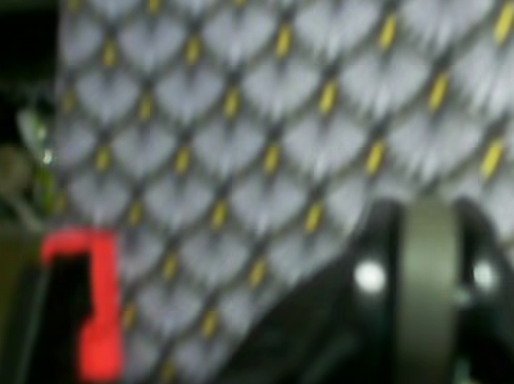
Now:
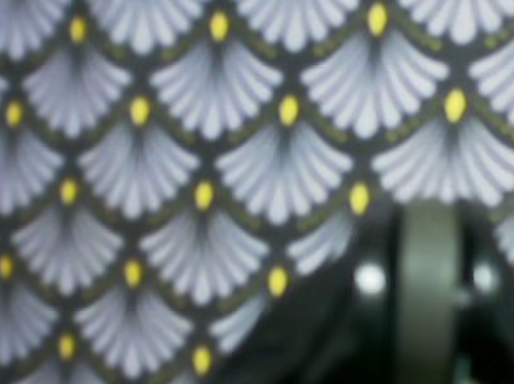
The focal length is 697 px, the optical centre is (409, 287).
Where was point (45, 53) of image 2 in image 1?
[411, 103]
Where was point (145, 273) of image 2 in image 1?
hidden
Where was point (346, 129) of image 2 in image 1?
out of view
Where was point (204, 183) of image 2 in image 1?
out of view
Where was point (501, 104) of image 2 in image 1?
out of view
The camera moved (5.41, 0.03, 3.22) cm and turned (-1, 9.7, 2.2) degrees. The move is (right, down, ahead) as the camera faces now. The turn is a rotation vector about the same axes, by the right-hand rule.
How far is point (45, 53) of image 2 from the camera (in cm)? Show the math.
Same point in image 1: (411, 103)
Lens distortion: small
Corrected for the turn = (411, 103) rotated by (1, -9.7, -2.2) degrees = (284, 89)
Parallax in x = 284 − 45 = 239 px
Pixels from centre = 284 − 409 = -125 px
Depth = (focal length × move right − pixels from centre × move ahead) / parallax = (697 × 5.41 − (-125) × 3.22) / 239 = (3770.77 − (-402.5)) / 239 = 4173.27 / 239 = 17.5 cm
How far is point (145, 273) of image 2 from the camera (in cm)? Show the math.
Same point in image 1: hidden, so can't triangulate
Estimated depth ≈ 16.9 cm
